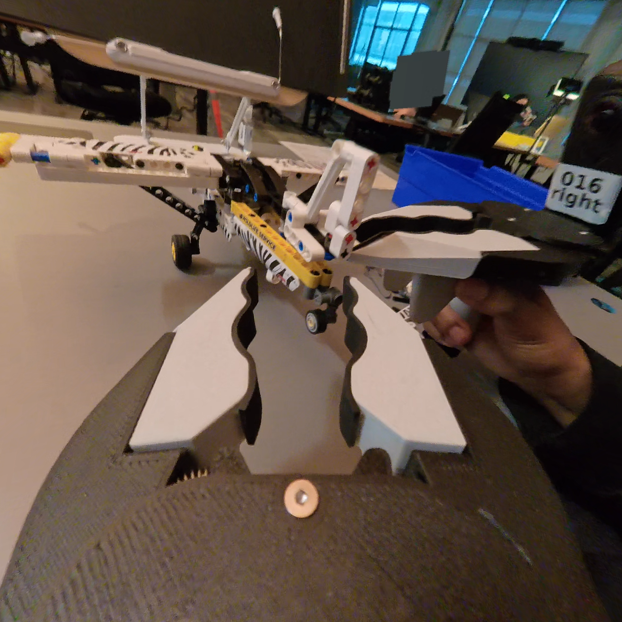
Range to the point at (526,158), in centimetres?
Roughly 316.4 cm
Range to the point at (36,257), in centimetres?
Roughly 23.7 cm
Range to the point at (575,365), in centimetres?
Roughly 19.0 cm
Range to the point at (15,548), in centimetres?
Roughly 11.6 cm
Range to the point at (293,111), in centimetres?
Roughly 464.9 cm
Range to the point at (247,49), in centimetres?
Roughly 38.2 cm
